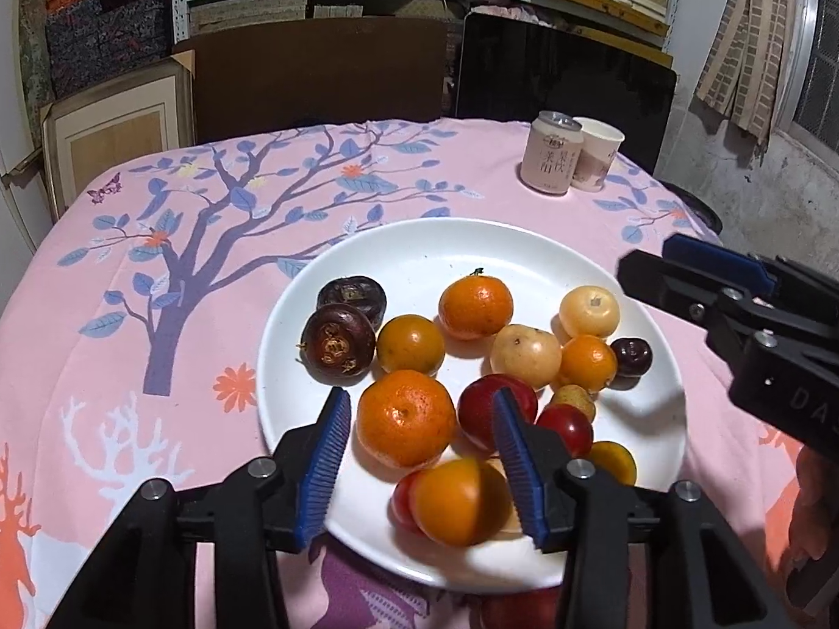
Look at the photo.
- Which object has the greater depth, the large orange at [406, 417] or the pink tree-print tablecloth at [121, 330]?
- The pink tree-print tablecloth.
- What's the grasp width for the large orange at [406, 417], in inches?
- About 1.8 inches.
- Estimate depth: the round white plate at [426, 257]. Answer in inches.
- About 11.2 inches.
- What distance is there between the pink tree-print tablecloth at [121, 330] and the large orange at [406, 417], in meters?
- About 0.232 meters.
